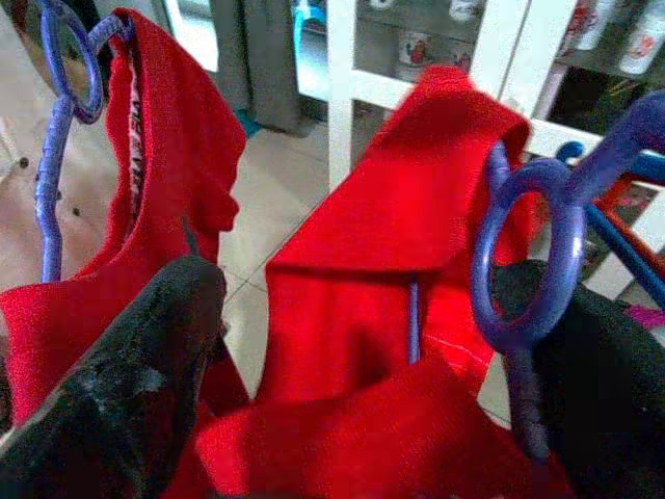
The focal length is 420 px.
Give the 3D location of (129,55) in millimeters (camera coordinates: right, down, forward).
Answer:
(-122, -114, 254)

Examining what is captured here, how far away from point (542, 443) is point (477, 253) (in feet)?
0.142

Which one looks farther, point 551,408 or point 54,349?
point 54,349

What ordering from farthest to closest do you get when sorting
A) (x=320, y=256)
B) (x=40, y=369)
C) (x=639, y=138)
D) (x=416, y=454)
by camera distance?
(x=320, y=256), (x=40, y=369), (x=416, y=454), (x=639, y=138)

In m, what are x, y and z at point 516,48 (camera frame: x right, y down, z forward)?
(0.310, -0.330, 0.705)

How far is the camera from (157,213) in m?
0.239

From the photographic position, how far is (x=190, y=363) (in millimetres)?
77

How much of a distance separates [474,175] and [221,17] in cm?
136.4

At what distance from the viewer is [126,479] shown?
0.061m

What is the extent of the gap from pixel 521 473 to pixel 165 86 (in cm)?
27.3

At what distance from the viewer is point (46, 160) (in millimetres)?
180

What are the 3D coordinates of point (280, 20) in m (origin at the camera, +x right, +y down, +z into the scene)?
(-0.150, -0.651, 1.218)

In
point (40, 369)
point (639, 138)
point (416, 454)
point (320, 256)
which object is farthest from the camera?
point (320, 256)

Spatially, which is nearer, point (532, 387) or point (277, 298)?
point (532, 387)

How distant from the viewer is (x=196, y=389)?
0.080m

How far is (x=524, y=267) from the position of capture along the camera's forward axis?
0.087m

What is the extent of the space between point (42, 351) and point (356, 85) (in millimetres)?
881

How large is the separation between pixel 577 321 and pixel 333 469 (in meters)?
0.064

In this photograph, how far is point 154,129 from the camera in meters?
0.248

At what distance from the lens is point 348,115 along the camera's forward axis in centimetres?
97.5

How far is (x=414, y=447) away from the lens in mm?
89

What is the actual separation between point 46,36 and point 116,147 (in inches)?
2.92
